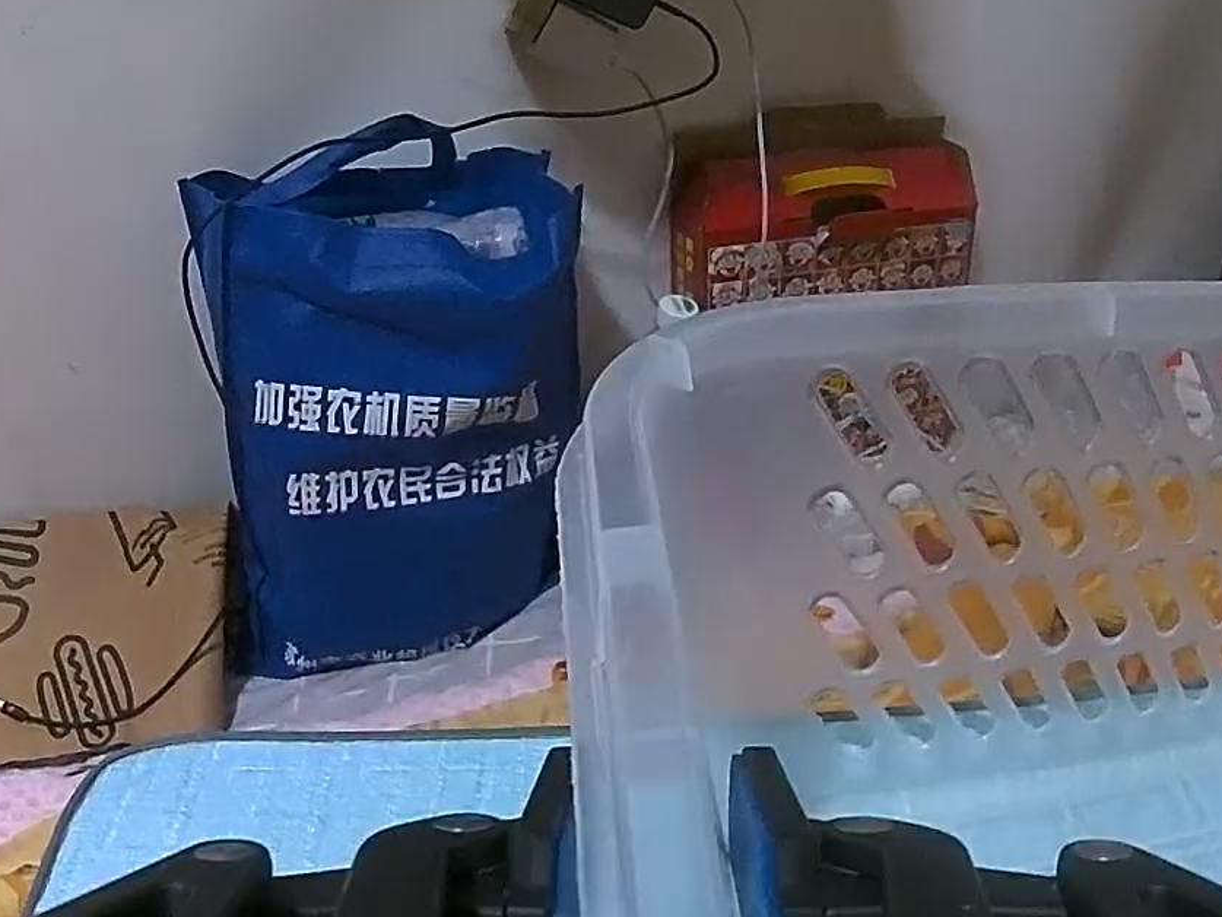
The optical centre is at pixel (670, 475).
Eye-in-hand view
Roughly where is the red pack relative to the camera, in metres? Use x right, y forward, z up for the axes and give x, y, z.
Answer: [0.162, 0.870, 0.257]
